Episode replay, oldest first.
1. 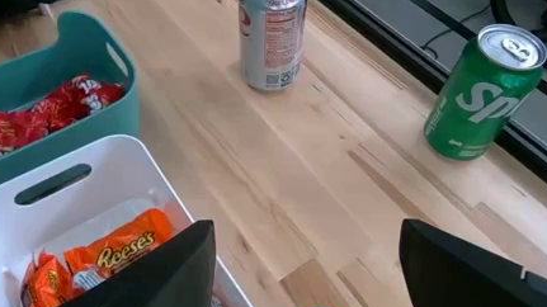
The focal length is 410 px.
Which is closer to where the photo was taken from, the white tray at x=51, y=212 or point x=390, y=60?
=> white tray at x=51, y=212
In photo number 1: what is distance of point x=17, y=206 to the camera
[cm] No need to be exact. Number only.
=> 30
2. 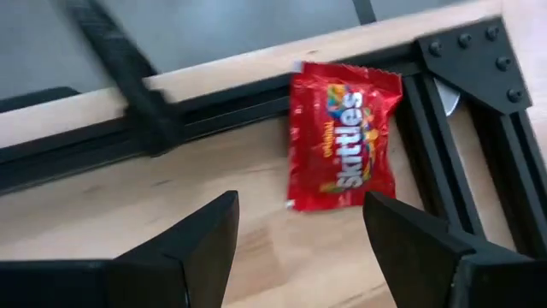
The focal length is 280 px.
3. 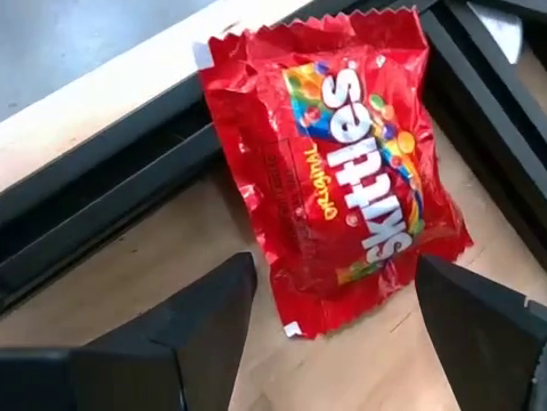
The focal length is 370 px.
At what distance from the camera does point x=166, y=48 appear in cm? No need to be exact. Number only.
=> 11
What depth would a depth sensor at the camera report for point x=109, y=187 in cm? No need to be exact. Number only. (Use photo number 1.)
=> 34
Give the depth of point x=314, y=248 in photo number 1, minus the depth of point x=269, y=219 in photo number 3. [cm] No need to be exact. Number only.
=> 25
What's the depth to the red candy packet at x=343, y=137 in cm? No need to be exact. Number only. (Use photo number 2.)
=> 15
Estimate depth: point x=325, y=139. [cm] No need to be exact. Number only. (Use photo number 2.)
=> 15
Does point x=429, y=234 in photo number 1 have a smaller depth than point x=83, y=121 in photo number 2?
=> yes
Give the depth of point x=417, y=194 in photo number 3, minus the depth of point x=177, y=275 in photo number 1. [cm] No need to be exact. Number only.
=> 2
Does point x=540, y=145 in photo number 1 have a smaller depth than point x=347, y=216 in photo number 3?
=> no
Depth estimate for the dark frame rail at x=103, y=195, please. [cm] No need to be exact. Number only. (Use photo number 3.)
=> 9
